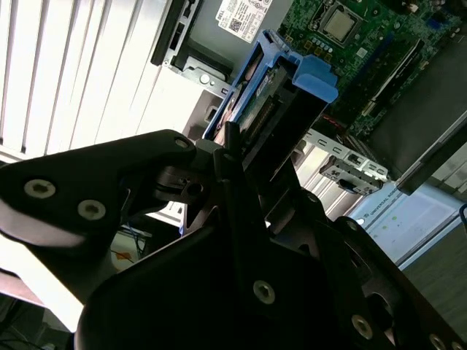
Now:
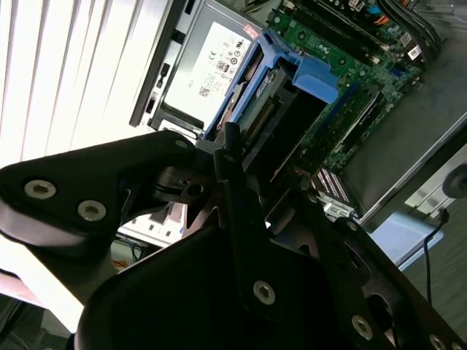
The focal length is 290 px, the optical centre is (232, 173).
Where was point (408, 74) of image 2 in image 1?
[447, 25]
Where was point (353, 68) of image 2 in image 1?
[387, 19]
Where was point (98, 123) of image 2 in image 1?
[109, 85]
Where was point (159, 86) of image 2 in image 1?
[186, 15]
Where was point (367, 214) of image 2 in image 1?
[406, 174]
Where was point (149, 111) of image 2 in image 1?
[173, 48]
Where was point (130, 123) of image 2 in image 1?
[152, 61]
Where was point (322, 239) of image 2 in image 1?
on the gripper
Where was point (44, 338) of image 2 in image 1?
[46, 333]
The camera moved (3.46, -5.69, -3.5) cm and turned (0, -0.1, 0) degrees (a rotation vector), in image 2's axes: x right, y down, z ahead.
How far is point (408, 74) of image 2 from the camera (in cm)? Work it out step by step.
Same point in image 1: (447, 25)
Lens distortion: small
Corrected for the turn = (447, 25) rotated by (0, 0.1, 0) degrees = (448, 25)
Shift in y = 25 - 74 = -49 px
Pixels from centre = 25 - 173 = -148 px
Depth = (focal length * move down - pixels from centre * move ahead) / shift = (290 * (-5.69) - (-148) * (-3.5)) / (-49) = (-1650.1 - 518) / (-49) = -2168.1 / (-49) = 44.2 cm
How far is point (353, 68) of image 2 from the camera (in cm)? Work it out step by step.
Same point in image 1: (387, 19)
Lens distortion: small
Corrected for the turn = (387, 19) rotated by (0, 0.1, 0) degrees = (388, 19)
Shift in y = 19 - 68 = -49 px
Pixels from centre = 19 - 173 = -154 px
Depth = (focal length * move down - pixels from centre * move ahead) / shift = (290 * (-5.69) - (-154) * (-3.5)) / (-49) = (-1650.1 - 539) / (-49) = -2189.1 / (-49) = 44.7 cm
